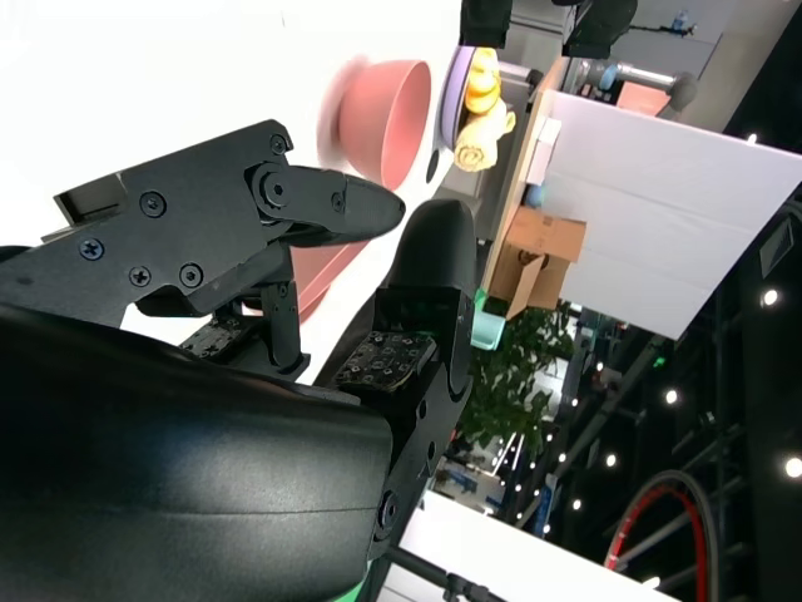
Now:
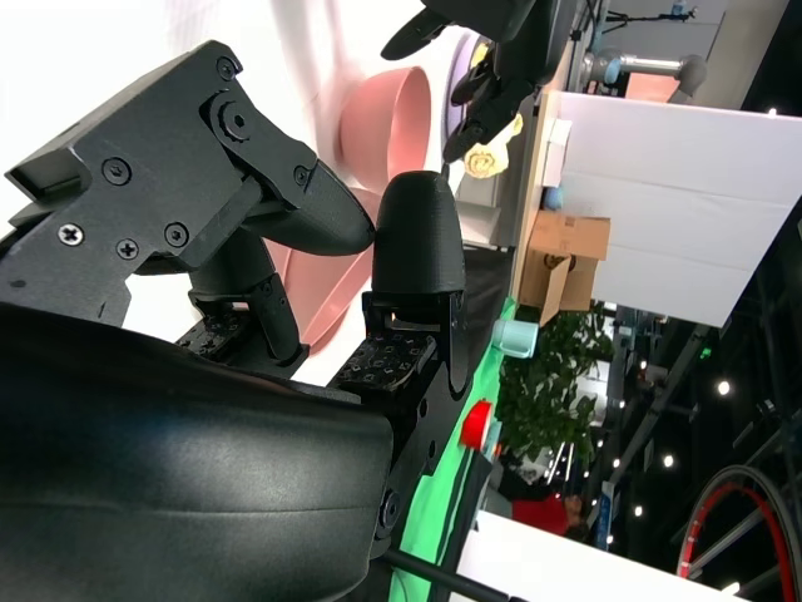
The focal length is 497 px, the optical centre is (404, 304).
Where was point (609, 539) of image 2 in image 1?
[546, 529]
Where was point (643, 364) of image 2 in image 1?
[599, 366]
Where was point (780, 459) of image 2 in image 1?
[712, 468]
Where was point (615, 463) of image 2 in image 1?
[561, 458]
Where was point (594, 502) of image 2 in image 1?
[536, 492]
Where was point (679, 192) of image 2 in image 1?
[655, 206]
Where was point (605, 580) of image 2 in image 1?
[538, 566]
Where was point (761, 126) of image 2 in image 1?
[739, 152]
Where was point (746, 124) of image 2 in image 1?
[726, 149]
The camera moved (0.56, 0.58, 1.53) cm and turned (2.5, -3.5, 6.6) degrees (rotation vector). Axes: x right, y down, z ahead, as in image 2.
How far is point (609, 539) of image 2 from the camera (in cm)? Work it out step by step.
In image 1: (546, 529)
Lens distortion: small
With the camera's turn undone = (546, 529) rotated by (-2.5, 3.5, -6.6) degrees = (610, 540)
Parallax in x = 610 - 609 = 1 px, too small to triangulate
Depth by eye: about 473.6 cm
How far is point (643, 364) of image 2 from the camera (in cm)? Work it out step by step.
In image 1: (599, 366)
Lens distortion: small
With the camera's turn undone = (599, 366) rotated by (-2.5, 3.5, -6.6) degrees = (643, 365)
Parallax in y = 365 - 364 = 1 px, too small to triangulate
Depth by eye: about 449.7 cm
